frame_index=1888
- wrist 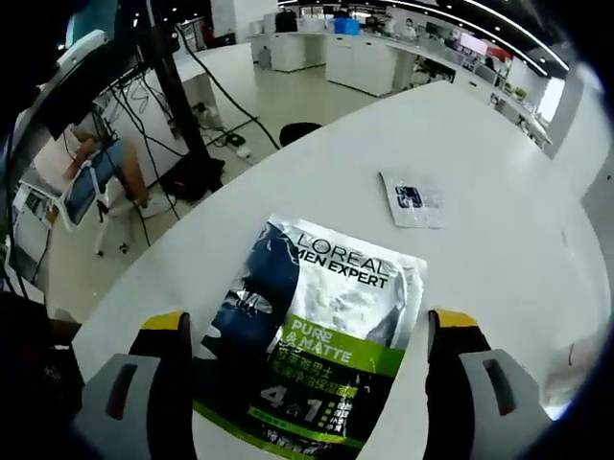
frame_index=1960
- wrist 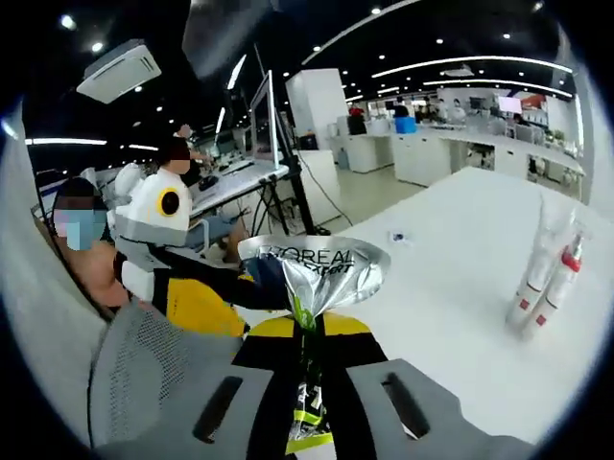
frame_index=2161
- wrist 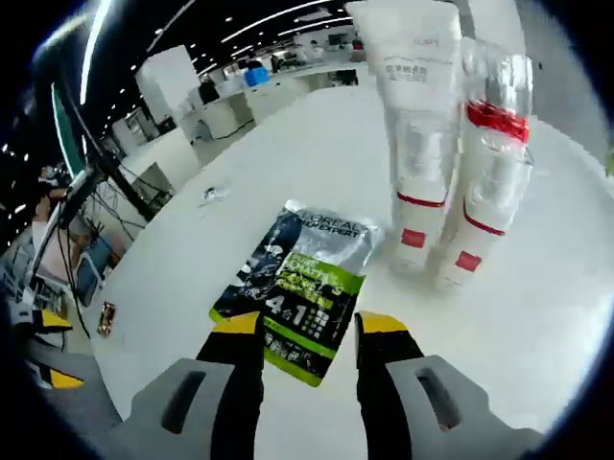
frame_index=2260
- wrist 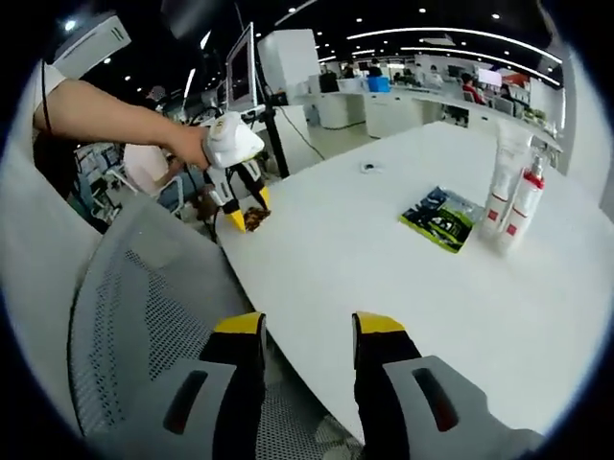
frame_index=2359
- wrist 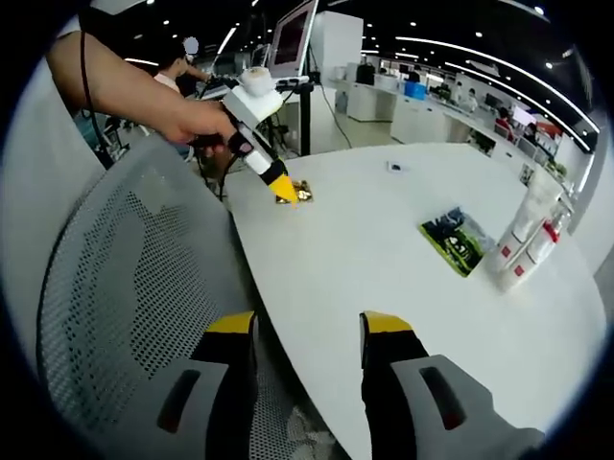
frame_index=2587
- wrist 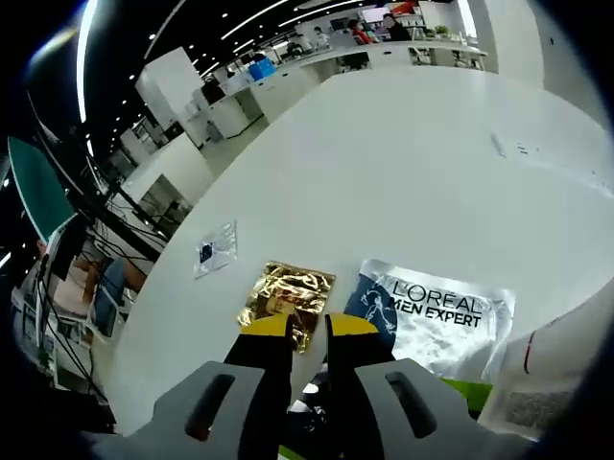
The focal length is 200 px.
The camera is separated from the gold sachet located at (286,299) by 6 inches.
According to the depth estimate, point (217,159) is 108 inches from the camera.
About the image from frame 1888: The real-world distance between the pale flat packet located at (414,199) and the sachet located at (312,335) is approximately 5 inches.
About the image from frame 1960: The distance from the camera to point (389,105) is 184 inches.
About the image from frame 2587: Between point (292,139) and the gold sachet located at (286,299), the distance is 11 inches.
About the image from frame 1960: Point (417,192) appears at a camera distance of 96 inches.
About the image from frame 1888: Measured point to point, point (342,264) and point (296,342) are 2 inches apart.
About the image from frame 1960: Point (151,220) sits 5 inches from the camera.
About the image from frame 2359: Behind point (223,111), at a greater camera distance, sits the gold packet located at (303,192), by 6 inches.
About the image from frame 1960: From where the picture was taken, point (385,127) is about 118 inches away.
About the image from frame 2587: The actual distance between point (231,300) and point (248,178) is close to 7 inches.
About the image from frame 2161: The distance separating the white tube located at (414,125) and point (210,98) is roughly 151 inches.
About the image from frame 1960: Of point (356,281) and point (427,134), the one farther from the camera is point (427,134).
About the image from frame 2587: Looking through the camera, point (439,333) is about 4 inches away.
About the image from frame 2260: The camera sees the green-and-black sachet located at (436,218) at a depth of 11 inches.
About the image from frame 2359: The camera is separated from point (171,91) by 7 inches.
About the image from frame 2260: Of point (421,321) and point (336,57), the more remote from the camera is point (336,57).
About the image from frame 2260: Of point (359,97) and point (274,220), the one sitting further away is point (359,97).
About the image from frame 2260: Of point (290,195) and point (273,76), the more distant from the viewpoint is point (273,76).
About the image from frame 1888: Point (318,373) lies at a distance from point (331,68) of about 117 inches.
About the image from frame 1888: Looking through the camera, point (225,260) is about 5 inches away.
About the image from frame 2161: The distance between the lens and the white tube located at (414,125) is 3 inches.
